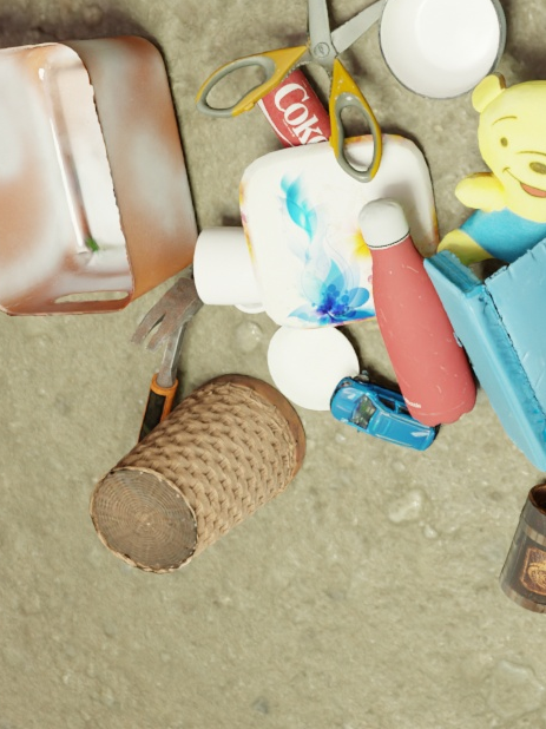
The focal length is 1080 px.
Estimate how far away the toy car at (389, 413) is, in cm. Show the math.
Opposite edges: (332, 394), (436, 433)
Real size parallel to the image plane ≈ 11.6 cm
Size in the image = √((436 − 332)² + (433 − 394)²) = 111 px
Distance from the camera = focal length × real size ÷ size in the image = 1080 × 11.6 ÷ 111 = 112.9 cm
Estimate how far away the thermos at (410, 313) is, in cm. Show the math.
Opposite edges: (368, 202), (452, 422)
Real size parallel to the image plane ≈ 22.7 cm
Size in the image = √((452 − 368)² + (422 − 202)²) = 235 px
Distance from the camera = focal length × real size ÷ size in the image = 1080 × 22.7 ÷ 235 = 104.3 cm
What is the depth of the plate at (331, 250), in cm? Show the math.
Opposite edges: (242, 227), (438, 227)
Real size parallel to the image plane ≈ 19.0 cm
Size in the image = 438 − 242 = 196 px
Distance from the camera = focal length × real size ÷ size in the image = 1080 × 19.0 ÷ 196 = 104.7 cm
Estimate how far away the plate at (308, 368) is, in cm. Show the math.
Opposite edges: (268, 368), (360, 368)
Real size parallel to the image plane ≈ 9.8 cm
Size in the image = 360 − 268 = 92 px
Distance from the camera = focal length × real size ÷ size in the image = 1080 × 9.8 ÷ 92 = 115.0 cm
